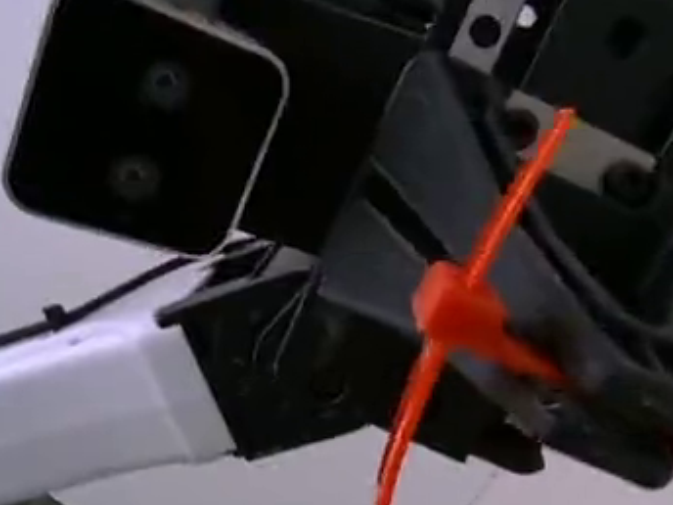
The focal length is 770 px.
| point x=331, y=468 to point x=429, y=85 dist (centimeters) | 76 |
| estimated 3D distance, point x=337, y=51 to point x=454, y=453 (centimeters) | 9 |
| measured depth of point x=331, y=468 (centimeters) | 84 |
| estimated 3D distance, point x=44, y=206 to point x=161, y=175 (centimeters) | 2 |
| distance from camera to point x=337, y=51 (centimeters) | 16 |
